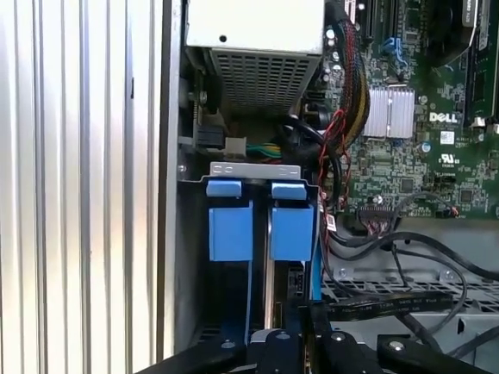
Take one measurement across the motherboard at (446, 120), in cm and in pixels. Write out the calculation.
True span: about 14.9 cm
Endpoints: (446, 21), (446, 200)
Span in pixels = 200 - 21 = 179 px
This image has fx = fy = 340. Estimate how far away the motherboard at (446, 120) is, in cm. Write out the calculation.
Distance from the camera = focal length * true span / span in pixels = 340 * 14.9 / 179 = 28.3 cm
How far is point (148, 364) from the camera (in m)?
0.323
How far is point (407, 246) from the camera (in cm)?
32.6
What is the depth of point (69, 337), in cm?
31.7
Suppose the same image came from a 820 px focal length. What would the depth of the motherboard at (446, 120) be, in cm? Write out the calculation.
Distance from the camera = focal length * true span / span in pixels = 820 * 14.9 / 179 = 68.3 cm
